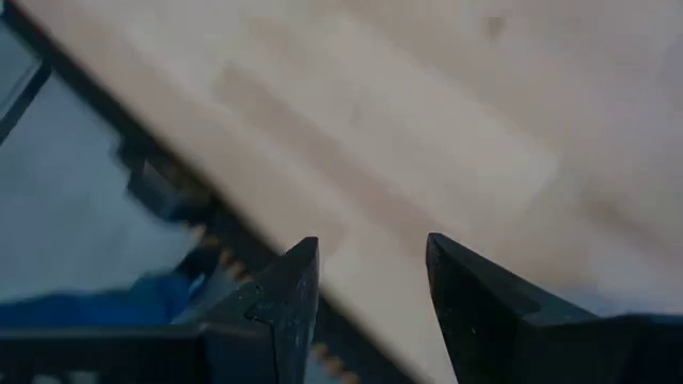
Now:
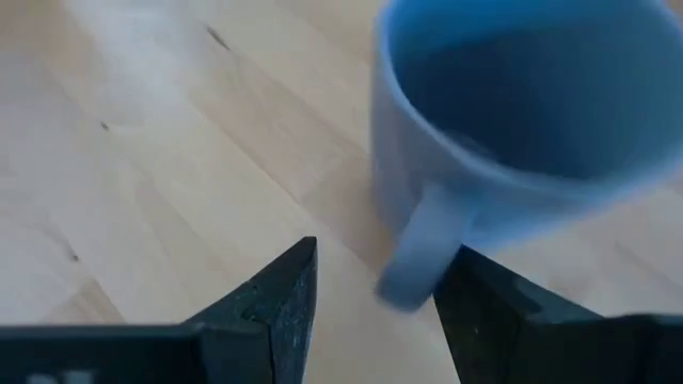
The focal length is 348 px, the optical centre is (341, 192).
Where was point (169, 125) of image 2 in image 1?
out of view
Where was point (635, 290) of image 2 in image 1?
[540, 18]
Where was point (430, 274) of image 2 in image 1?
moved
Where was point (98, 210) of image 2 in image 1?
[222, 26]
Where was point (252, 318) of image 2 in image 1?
on the gripper
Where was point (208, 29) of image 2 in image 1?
out of view
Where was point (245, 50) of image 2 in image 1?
out of view
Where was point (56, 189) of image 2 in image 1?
[196, 18]
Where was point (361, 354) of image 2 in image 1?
[371, 75]
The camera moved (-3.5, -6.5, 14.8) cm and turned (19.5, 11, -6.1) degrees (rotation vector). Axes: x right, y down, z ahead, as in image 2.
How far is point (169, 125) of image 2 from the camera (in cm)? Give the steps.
Same point in image 1: out of view, so can't triangulate
Estimated depth: about 19.7 cm
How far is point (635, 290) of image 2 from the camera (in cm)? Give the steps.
Same point in image 1: (540, 18)
Lens distortion: small
Corrected for the turn = (540, 18) rotated by (-19.5, -11, 6.1) degrees = (455, 172)
Parallax in x = 455 - 635 = -180 px
Pixels from centre = 455 - 341 = 114 px
Depth = (focal length * move right - pixels from centre * move ahead) / parallax = (348 * (-3.5) - 114 * 14.8) / (-180) = (-1218 - 1687.2) / (-180) = -2905.2 / (-180) = 16.1 cm
